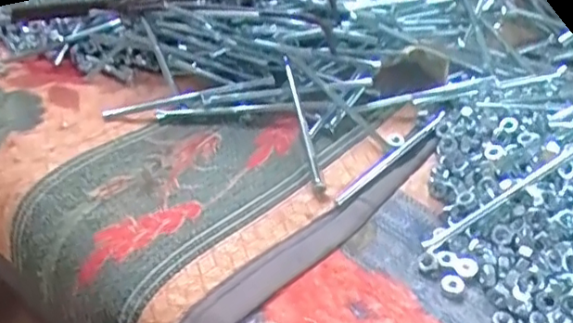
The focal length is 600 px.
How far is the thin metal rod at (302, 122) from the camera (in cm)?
48.8
